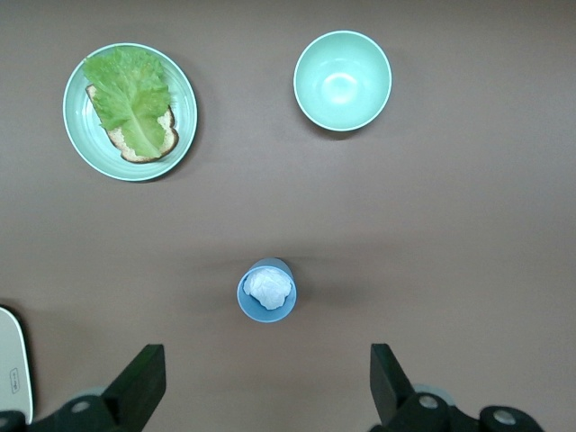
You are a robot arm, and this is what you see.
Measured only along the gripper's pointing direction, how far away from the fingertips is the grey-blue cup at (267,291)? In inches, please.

About 13.1 in.

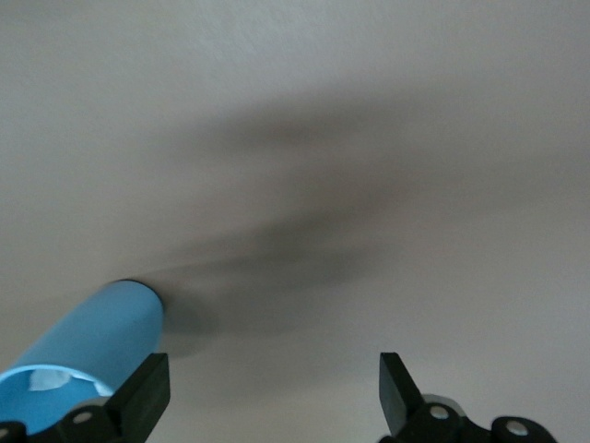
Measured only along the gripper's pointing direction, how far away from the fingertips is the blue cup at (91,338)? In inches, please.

About 2.2 in.

